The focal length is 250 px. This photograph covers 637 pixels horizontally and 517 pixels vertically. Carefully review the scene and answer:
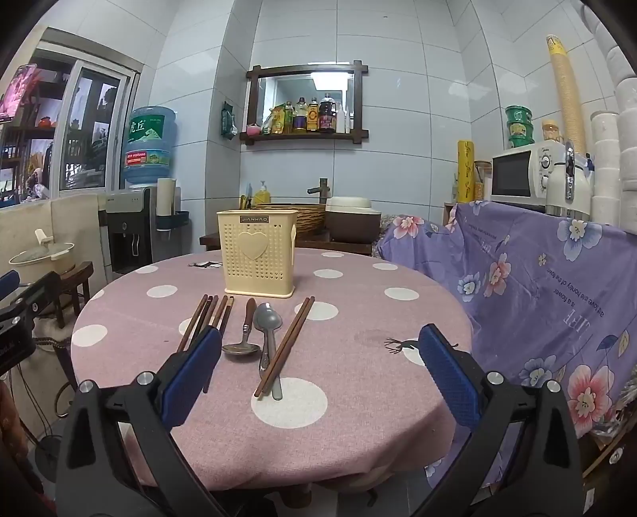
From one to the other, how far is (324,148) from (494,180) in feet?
3.151

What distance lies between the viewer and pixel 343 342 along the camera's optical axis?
0.304 meters

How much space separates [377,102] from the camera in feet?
4.090

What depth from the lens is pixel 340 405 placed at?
19.5 centimetres

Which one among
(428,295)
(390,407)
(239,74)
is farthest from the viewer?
(239,74)

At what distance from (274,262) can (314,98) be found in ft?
4.277

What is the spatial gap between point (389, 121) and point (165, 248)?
142.6cm

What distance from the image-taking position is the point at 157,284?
0.461 meters

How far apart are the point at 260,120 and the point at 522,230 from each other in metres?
1.525

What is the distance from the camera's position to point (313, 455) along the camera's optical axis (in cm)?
13.9

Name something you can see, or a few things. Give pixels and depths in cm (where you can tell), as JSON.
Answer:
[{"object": "cream basket", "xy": [258, 251], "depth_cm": 42.1}, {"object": "purple cloth", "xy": [550, 286]}]

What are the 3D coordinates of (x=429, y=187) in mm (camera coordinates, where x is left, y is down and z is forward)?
(-665, -422, 1337)

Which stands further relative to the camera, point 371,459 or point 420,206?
point 420,206

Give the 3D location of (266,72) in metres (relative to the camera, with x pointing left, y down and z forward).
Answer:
(0.340, -1.189, 1.227)

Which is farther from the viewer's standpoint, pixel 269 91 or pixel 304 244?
pixel 269 91

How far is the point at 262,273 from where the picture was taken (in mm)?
435

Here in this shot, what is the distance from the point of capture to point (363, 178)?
1.374 meters

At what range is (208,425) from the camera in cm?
15.6
